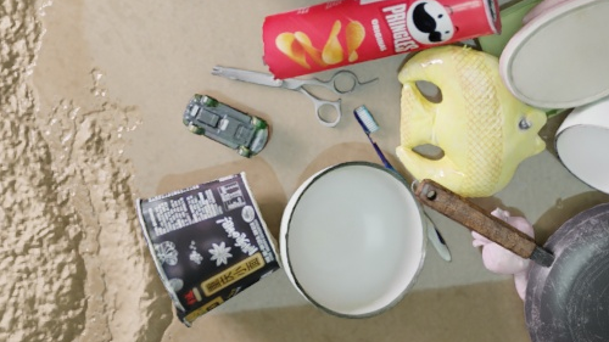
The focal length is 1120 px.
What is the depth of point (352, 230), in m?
1.087
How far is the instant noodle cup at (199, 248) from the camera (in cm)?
111.3
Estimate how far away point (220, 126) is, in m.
1.133
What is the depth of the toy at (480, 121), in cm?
112.6
